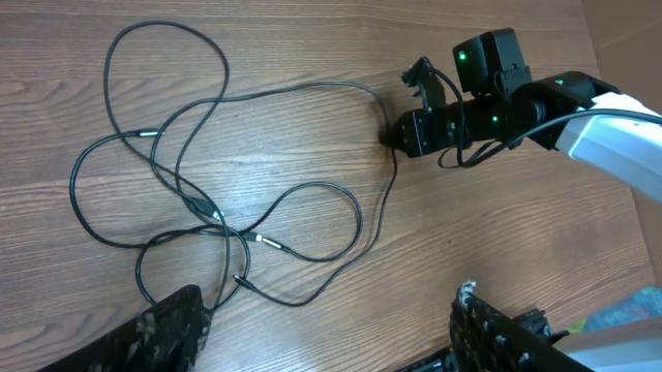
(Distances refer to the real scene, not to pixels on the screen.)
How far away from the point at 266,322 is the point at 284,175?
0.21m

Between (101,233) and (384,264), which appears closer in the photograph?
(101,233)

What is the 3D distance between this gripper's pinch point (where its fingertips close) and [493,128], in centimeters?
38.4

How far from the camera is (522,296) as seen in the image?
64.1cm

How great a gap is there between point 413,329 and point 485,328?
0.52m

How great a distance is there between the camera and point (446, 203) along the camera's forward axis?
1.981 ft

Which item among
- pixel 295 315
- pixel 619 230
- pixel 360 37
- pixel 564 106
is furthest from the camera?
pixel 619 230

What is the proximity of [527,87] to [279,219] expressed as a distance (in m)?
0.35

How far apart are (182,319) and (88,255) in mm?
410

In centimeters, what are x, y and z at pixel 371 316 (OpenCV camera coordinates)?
(6.2, 20.3, 52.2)

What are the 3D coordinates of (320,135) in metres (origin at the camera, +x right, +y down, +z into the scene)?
(-0.019, -0.080, 0.531)

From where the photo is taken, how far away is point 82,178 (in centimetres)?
40.7

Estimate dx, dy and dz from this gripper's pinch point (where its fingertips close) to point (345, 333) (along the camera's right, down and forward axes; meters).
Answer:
(0.022, 0.186, 0.408)

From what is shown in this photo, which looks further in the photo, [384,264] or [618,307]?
[618,307]

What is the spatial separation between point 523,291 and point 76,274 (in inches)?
28.54

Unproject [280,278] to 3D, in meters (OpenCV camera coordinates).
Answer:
(-0.073, 0.131, 0.479)

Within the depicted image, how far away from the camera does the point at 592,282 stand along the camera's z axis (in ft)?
2.36

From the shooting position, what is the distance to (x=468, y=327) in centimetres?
8.5

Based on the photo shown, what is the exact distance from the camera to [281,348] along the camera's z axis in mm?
466

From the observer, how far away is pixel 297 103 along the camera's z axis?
524 mm

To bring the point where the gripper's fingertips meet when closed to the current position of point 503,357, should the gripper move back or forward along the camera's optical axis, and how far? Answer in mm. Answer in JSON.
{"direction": "back", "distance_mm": 26}

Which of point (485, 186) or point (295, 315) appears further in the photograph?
point (485, 186)

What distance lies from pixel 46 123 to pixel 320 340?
453 mm

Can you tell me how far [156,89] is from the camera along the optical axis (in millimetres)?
452

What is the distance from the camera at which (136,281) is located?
0.41 metres

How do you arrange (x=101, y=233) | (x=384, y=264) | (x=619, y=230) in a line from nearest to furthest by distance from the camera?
(x=101, y=233) → (x=384, y=264) → (x=619, y=230)

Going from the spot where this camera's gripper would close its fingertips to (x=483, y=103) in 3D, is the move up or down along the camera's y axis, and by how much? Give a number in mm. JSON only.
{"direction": "up", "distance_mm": 136}
